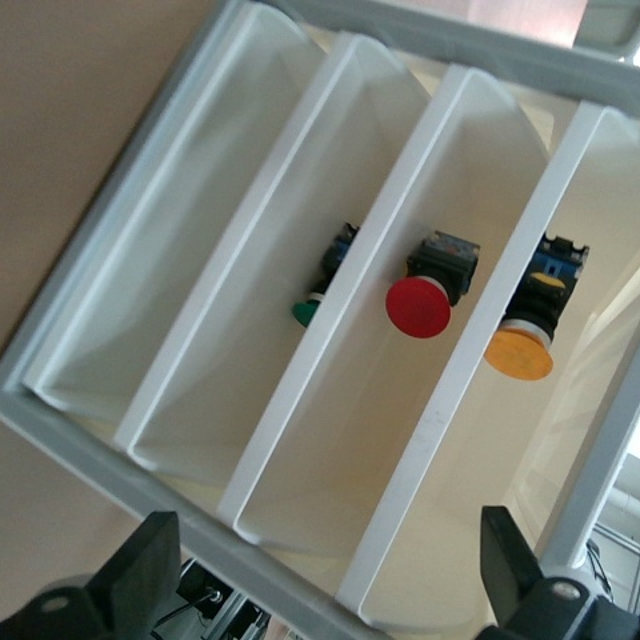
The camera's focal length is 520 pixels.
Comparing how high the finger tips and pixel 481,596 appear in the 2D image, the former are higher.
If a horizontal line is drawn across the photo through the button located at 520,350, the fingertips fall below it.
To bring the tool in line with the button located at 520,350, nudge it right.
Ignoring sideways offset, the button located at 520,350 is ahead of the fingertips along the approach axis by 98 millimeters.
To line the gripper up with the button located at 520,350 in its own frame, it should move 88 millimeters to the right and 42 millimeters up.
